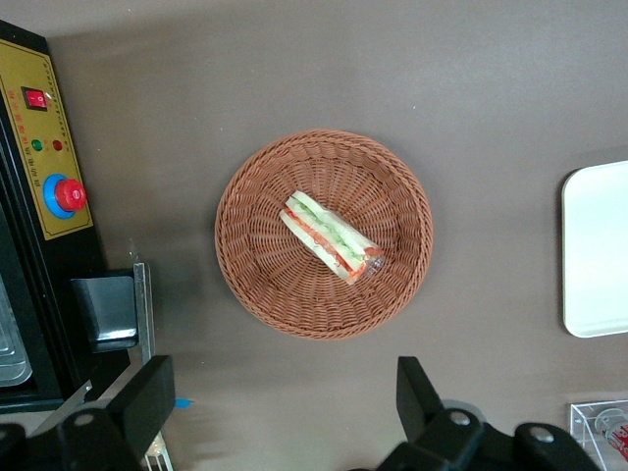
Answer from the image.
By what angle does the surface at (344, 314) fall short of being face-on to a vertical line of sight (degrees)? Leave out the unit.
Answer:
55
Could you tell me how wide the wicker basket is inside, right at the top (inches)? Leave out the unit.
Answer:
10.8
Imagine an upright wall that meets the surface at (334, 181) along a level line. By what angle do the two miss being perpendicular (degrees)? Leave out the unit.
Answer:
3
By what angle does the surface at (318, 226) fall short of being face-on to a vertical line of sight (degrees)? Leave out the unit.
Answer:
41
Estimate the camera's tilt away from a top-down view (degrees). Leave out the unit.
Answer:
15
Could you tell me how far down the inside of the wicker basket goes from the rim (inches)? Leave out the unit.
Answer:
1.7
